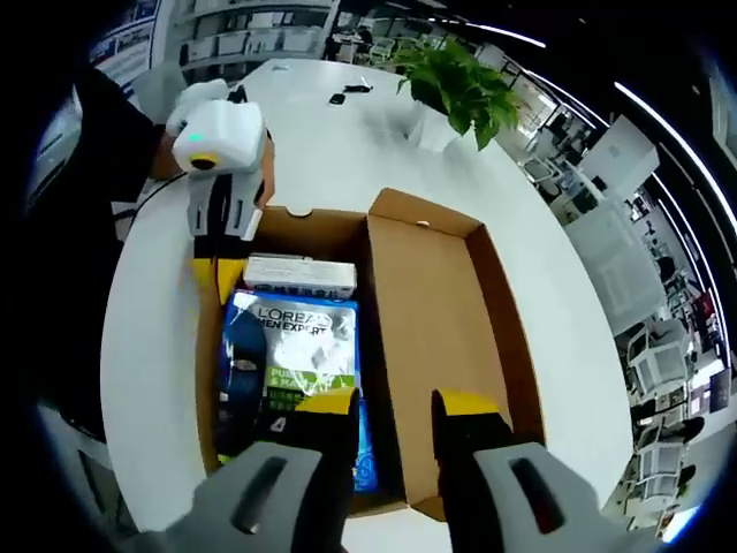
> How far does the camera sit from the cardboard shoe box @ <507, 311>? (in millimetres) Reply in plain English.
The depth of the cardboard shoe box @ <507, 311> is 263 millimetres.
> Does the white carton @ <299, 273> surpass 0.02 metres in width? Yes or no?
Yes
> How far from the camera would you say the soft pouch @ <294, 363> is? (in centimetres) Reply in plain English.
The soft pouch @ <294, 363> sits 19 centimetres from the camera.
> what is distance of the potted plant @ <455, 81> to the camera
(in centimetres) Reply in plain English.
The potted plant @ <455, 81> sits 41 centimetres from the camera.
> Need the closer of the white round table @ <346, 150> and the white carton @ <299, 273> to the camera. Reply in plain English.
Between the white carton @ <299, 273> and the white round table @ <346, 150>, the nearer to the camera turns out to be the white carton.
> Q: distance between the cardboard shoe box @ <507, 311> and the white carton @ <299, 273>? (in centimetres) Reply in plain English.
Between the cardboard shoe box @ <507, 311> and the white carton @ <299, 273>, the distance is 24 centimetres.
